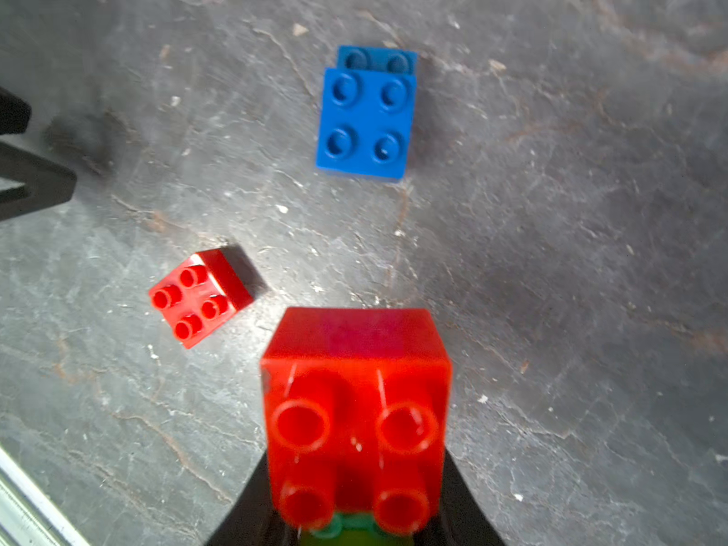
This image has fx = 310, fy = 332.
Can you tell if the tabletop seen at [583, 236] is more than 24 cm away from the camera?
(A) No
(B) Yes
(A) No

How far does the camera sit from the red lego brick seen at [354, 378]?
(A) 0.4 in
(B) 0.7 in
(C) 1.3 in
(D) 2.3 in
(D) 2.3 in

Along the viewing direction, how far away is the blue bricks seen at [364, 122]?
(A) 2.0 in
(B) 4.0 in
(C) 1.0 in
(B) 4.0 in

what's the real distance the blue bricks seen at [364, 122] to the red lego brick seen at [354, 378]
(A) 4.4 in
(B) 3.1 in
(B) 3.1 in

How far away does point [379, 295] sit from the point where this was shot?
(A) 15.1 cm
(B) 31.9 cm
(A) 15.1 cm

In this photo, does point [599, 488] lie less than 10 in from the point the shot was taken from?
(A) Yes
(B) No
(A) Yes

